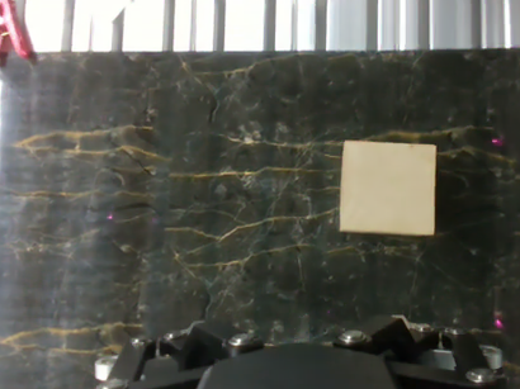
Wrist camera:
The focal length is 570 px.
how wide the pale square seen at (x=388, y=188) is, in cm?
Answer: 6.1 cm
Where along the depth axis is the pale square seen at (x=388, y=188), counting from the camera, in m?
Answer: 0.368 m
